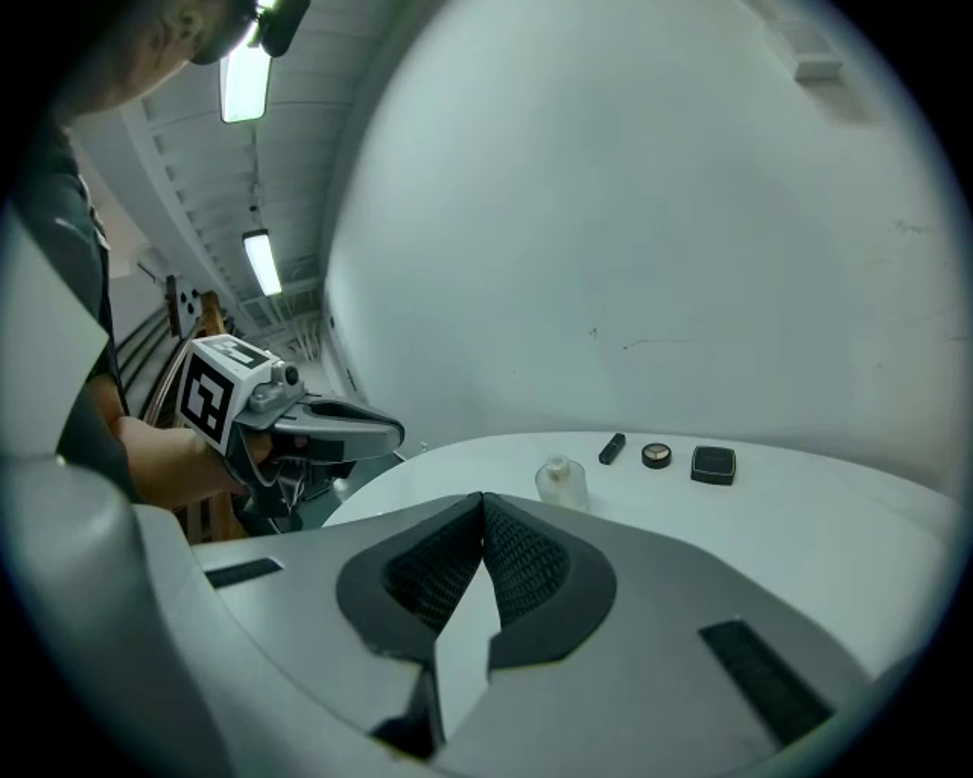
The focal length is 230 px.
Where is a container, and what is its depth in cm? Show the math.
Pixel: (563, 480)
Opposite edges: (535, 483), (586, 483)
Span in the image = 586 - 535 = 51 px
Actual span ~ 6.6 cm
Distance = focal length * actual span / span in the image = 230 * 6.6 / 51 = 29.8 cm
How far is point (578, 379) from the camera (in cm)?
48.5
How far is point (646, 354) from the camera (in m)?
0.360
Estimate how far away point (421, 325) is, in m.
0.897
